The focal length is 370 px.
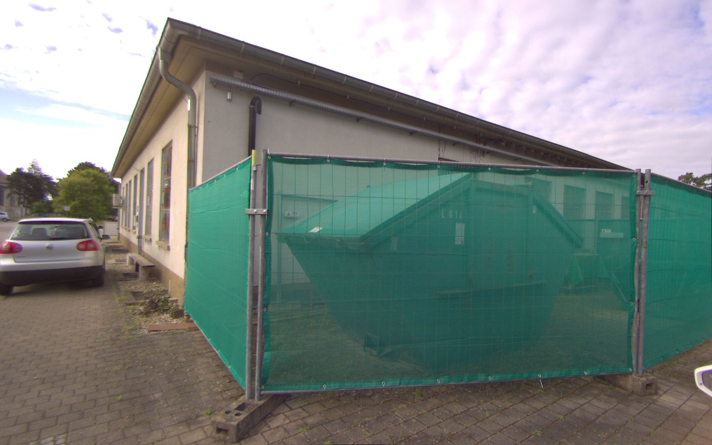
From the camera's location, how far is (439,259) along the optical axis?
10.8ft

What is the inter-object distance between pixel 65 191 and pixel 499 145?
78306mm

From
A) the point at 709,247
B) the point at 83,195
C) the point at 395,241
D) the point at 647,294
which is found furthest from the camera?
the point at 83,195

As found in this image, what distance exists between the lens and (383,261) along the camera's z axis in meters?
3.07

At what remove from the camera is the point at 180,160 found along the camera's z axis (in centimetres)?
681

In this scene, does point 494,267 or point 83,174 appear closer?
point 494,267

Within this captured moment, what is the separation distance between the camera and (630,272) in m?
3.40

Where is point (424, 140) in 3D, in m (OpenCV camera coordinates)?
(1.54, -1.91, 8.54)

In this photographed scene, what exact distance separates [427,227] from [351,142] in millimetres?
4430

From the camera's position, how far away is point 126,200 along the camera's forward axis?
1827cm

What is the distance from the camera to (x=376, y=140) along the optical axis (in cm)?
765

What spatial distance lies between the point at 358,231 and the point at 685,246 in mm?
3998

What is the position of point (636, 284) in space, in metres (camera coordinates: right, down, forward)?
(2.62, 0.54, 3.44)

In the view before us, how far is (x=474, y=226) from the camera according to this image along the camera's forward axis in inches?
130

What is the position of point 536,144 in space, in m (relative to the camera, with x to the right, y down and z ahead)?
(5.20, -2.27, 10.71)

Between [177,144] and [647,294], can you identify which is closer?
[647,294]

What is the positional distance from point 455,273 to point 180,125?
6035mm

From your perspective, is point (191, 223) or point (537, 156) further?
point (537, 156)

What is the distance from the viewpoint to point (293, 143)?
21.5 ft

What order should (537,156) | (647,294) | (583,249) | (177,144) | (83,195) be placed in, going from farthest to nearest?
(83,195) > (537,156) > (177,144) > (647,294) > (583,249)

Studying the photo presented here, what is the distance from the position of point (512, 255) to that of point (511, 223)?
0.29 meters

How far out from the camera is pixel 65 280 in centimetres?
835

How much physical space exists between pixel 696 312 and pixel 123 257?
14506 millimetres
